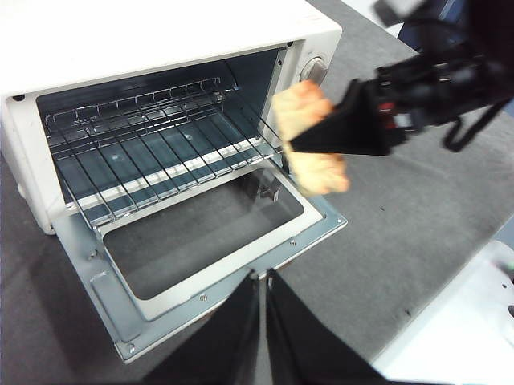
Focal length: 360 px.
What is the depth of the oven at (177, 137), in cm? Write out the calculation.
Physical size ≈ 38.4 cm
Opposite edges: (39, 224), (339, 37)
Size in pixels = √((339 − 39)² + (224 − 37)²) = 354 px
Distance = focal length × physical size ÷ size in pixels = 360 × 38.4 ÷ 354 = 39.1 cm
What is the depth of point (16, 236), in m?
0.387
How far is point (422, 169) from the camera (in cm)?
62.8
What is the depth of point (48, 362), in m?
0.321
